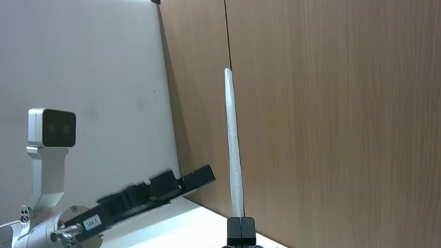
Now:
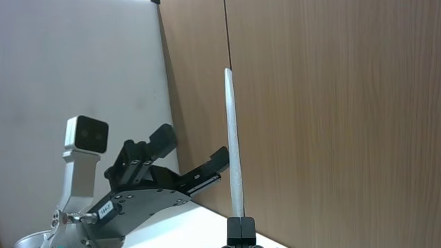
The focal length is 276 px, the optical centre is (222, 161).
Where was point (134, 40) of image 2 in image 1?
[134, 40]
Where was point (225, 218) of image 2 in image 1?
[225, 218]
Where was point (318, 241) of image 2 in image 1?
[318, 241]
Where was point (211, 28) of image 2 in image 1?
[211, 28]
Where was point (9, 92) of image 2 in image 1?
[9, 92]
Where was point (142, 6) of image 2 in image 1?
[142, 6]
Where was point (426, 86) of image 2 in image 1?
[426, 86]
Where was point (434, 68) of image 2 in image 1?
[434, 68]
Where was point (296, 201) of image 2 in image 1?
[296, 201]
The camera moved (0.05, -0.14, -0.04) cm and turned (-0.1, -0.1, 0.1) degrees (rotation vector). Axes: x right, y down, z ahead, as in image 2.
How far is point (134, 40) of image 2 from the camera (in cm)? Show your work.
In image 1: (134, 40)
Lens distortion: small
With the camera's turn undone = (134, 40) rotated by (0.1, 0.1, -0.1) degrees = (134, 40)
Parallax in x = 134 - 134 = 0 px, too small to triangulate
Depth ≈ 88.4 cm
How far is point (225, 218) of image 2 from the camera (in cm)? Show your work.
In image 1: (225, 218)
Lens distortion: small
With the camera's turn undone = (225, 218) rotated by (0.1, 0.1, -0.1) degrees = (226, 217)
Parallax in x = 226 - 225 = 1 px, too small to triangulate
Depth ≈ 80.3 cm
